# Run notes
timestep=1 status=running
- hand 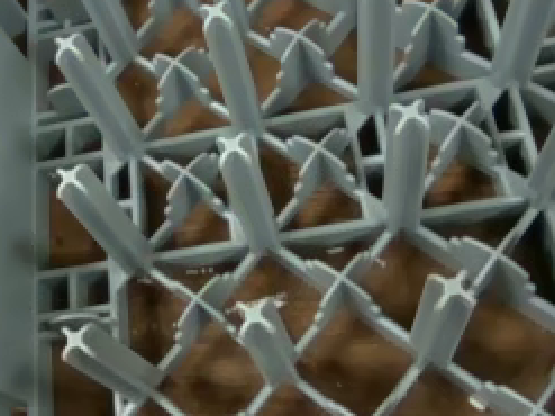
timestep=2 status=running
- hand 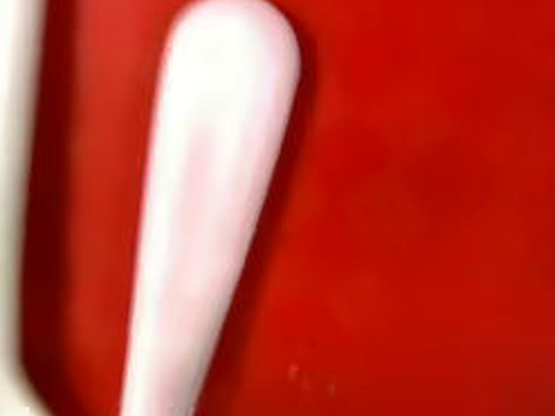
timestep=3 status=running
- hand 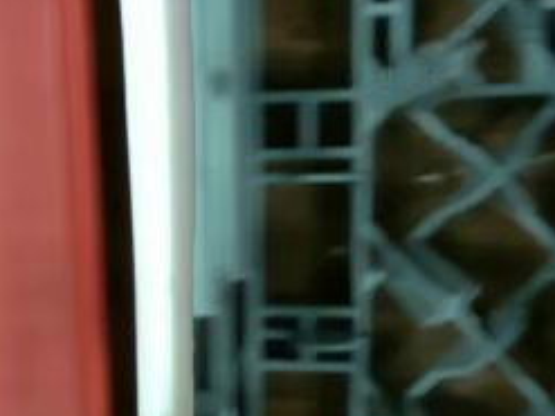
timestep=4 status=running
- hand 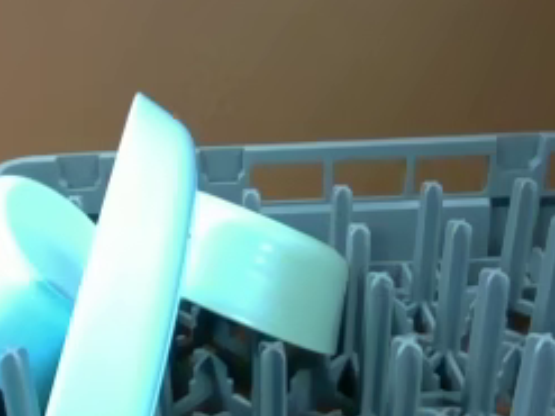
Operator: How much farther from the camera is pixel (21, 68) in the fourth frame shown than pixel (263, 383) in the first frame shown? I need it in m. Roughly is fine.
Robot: 0.28 metres.
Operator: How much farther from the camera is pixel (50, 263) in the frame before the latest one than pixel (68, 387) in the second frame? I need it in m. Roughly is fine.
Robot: 0.11 metres.
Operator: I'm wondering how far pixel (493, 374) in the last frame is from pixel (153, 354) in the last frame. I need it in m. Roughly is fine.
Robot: 0.27 metres.
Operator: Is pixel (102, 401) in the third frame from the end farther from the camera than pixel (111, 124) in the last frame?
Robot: No.
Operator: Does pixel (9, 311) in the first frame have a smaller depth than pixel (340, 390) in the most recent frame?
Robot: Yes.
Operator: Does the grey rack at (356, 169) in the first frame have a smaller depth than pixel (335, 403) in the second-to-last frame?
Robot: No.
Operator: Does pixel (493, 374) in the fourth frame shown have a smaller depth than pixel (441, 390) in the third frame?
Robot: No.
